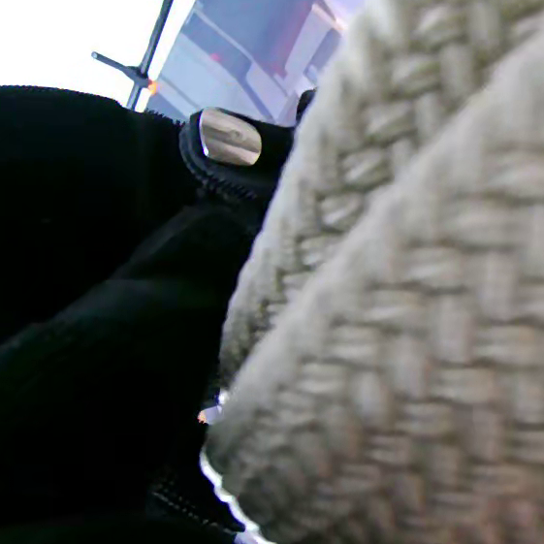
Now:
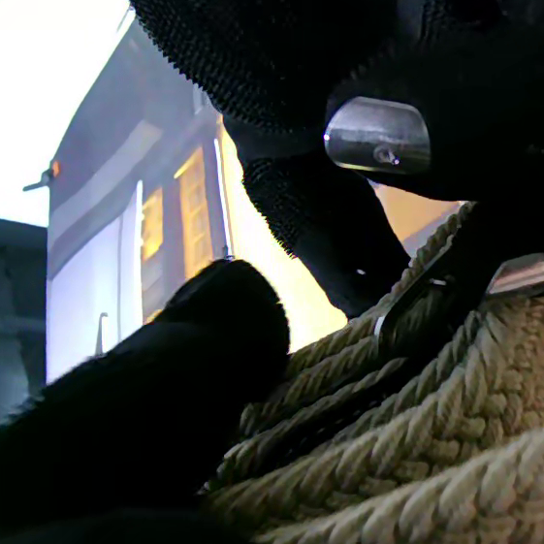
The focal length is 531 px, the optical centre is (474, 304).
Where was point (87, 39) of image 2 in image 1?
hidden
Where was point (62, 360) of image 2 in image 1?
out of view
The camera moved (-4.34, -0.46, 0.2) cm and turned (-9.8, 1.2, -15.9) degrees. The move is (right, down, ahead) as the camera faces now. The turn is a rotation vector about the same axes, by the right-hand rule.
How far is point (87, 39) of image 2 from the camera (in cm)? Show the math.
Match in image 1: hidden, so can't triangulate
Depth by eye ≈ 97.9 cm
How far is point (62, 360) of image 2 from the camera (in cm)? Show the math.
Match in image 1: out of view, so can't triangulate
Depth by eye ≈ 86.1 cm
